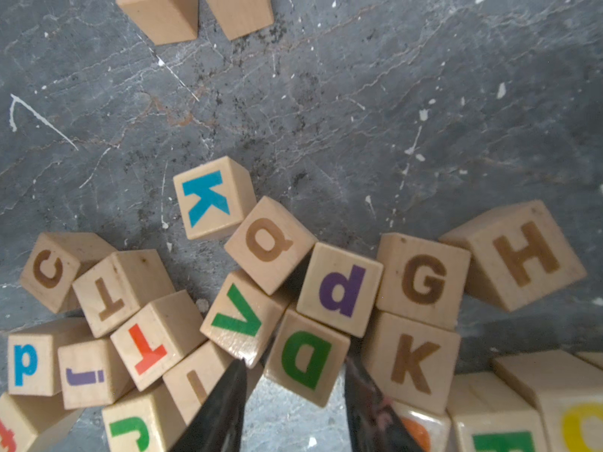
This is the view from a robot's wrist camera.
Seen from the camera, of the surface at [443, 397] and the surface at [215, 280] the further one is the surface at [215, 280].
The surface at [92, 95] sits 164 millimeters from the camera.
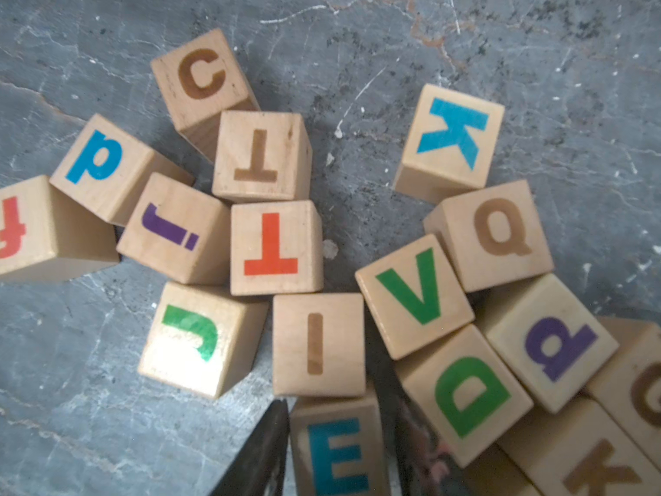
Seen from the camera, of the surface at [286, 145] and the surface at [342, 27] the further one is the surface at [342, 27].
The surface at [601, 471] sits 82 millimeters from the camera.
